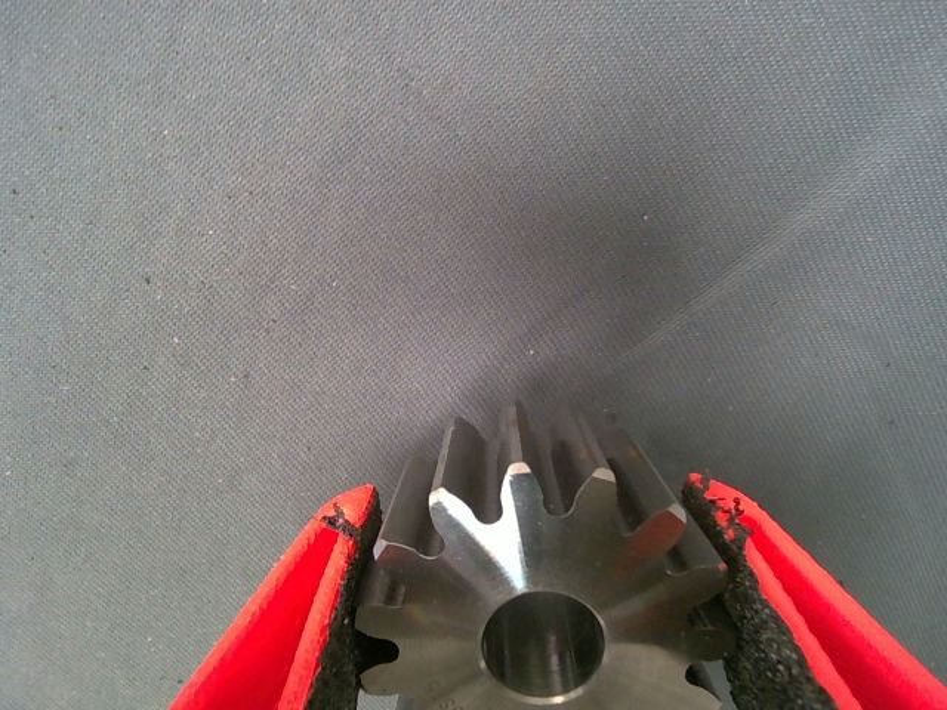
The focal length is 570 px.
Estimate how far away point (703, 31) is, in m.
0.100
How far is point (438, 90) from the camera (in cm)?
10.2
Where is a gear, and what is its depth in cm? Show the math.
Pixel: (540, 576)
Opposite edges: (375, 557), (718, 557)
Apparent size = 718 - 375 = 343 px
True size ≈ 4.4 cm
Distance from the camera = focal length · true size / apparent size = 570 · 4.4 / 343 = 7.3 cm
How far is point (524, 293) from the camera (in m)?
0.115
